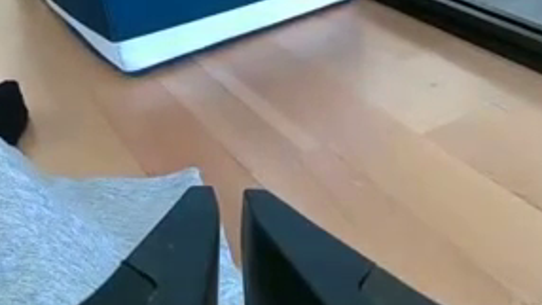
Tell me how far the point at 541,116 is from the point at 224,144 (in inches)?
7.12

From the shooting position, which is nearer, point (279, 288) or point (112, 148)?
point (279, 288)

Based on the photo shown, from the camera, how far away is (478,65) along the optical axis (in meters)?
0.43

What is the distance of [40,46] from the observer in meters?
0.49

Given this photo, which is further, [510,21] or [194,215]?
[510,21]

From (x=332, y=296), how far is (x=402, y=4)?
1.530 ft

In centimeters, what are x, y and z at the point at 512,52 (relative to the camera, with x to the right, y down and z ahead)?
(15.7, -6.7, 43.0)

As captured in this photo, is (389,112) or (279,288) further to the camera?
(389,112)

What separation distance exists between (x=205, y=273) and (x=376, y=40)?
0.41 metres

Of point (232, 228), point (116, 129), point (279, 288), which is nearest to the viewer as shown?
point (279, 288)

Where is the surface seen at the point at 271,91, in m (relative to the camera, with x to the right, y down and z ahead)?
(-0.001, -0.041, 0.412)

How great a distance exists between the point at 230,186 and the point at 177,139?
0.194 feet

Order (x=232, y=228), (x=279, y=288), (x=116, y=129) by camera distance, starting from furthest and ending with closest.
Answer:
(x=116, y=129) > (x=232, y=228) > (x=279, y=288)

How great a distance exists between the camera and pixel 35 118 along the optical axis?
39.4 cm

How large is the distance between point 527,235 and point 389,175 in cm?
7.0

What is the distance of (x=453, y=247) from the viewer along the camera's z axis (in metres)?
0.29

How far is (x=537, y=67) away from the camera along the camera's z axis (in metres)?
0.42

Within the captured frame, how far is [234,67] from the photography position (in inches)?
17.39

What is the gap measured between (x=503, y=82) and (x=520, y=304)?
0.18 meters

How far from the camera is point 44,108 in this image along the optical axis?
40.3cm

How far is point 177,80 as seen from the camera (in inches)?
16.90

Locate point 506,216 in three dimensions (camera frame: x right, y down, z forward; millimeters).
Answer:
(108, 29, 308)

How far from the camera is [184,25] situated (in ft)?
1.43
